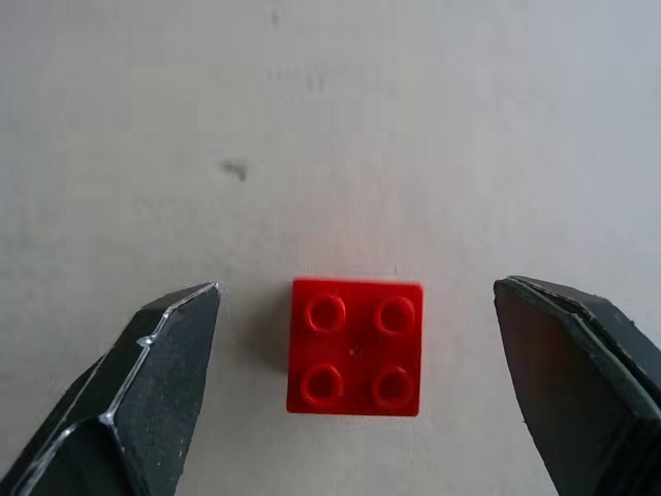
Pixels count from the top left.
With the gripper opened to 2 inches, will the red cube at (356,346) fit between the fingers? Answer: yes
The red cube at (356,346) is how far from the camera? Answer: Maybe 92 millimeters.
